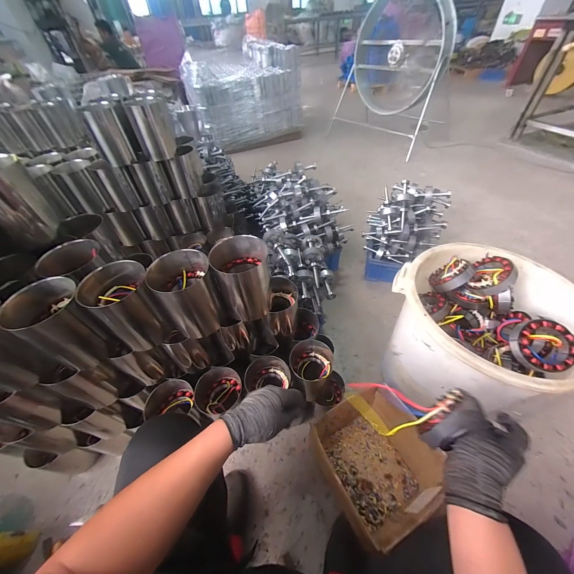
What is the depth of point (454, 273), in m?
0.710
